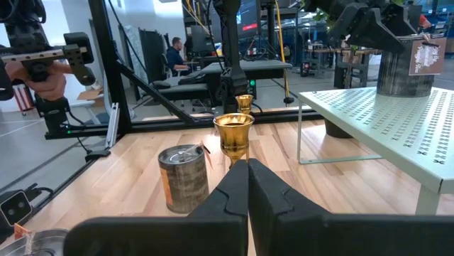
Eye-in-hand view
[request] Can you tell how far the silver-lidded tin @ [181, 159] is from the camera? Measure in inches. A rough figure will do.
[reply] about 14 in
[request] Is the silver-lidded tin @ [181, 159] positioned to the left or right of the gripper in this frame?
[reply] left
